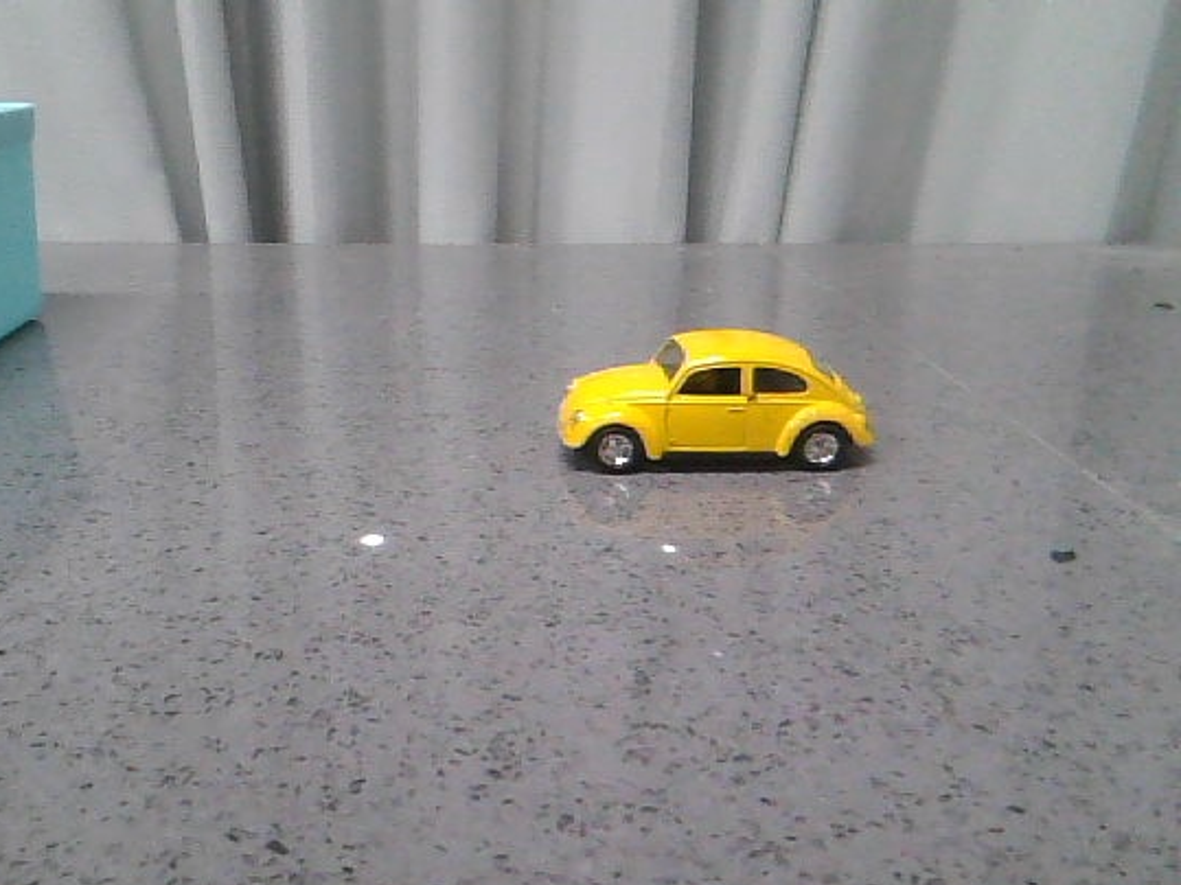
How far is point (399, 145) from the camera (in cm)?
82.9
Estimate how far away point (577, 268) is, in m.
0.775
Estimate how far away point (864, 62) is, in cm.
71.3
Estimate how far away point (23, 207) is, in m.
0.513
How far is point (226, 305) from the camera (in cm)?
77.0
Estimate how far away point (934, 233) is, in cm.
80.7
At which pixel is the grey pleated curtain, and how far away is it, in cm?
(163, 123), 78.9 cm
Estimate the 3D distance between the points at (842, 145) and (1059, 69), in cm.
15.9
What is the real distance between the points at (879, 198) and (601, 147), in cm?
20.9
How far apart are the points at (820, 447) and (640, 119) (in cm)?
43.8
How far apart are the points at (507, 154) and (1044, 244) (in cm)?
39.0
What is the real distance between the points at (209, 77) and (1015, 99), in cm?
55.7
